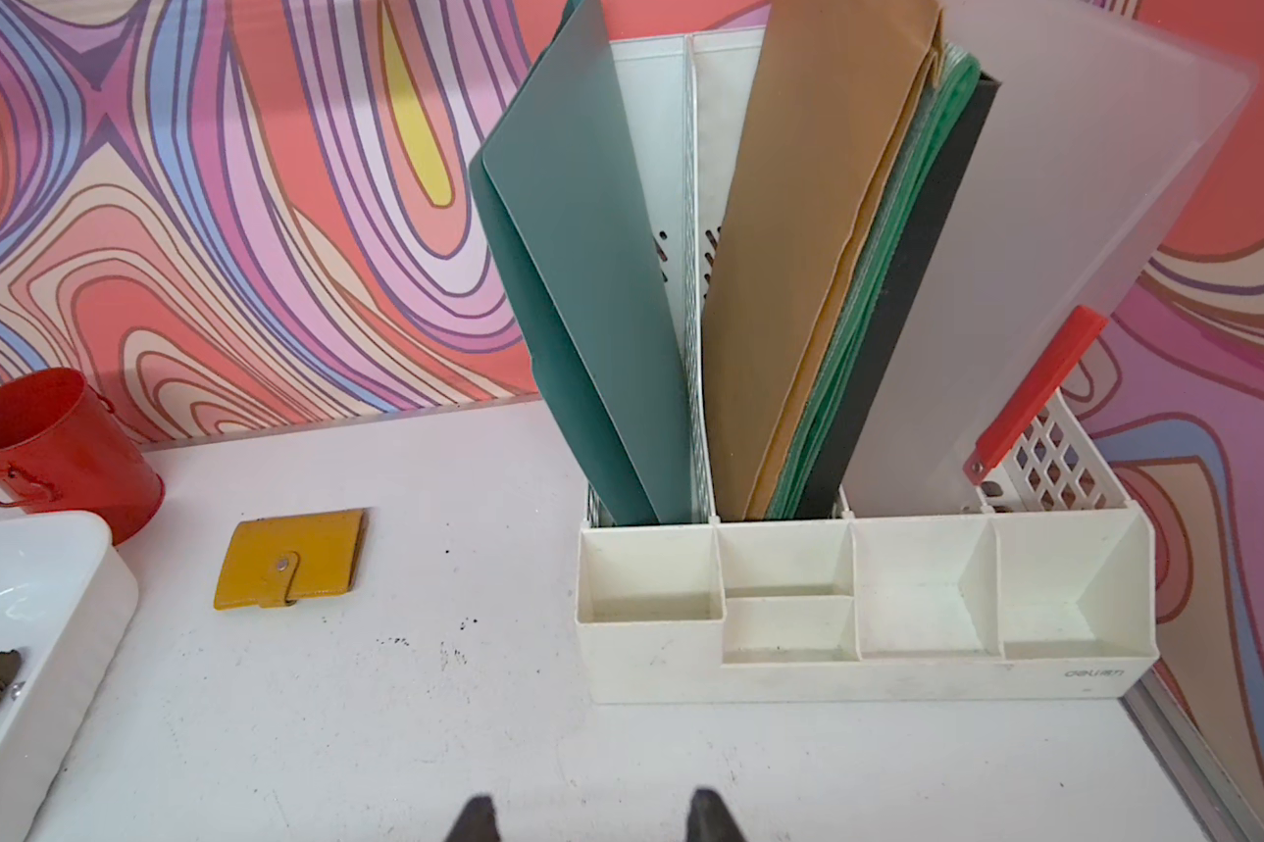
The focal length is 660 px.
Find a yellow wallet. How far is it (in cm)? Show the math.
Location: (291, 560)
Endpoints: (221, 568), (358, 554)
Apparent span = √((358 − 221)² + (568 − 554)²) = 138 px
Actual span ≈ 10.9 cm
Depth = focal length × actual span / apparent span = 660 × 10.9 / 138 = 52.1 cm
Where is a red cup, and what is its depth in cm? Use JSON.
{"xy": [43, 437], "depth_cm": 49.8}
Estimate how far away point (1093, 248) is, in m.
0.314
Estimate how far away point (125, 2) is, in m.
0.459
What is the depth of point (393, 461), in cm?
60.9
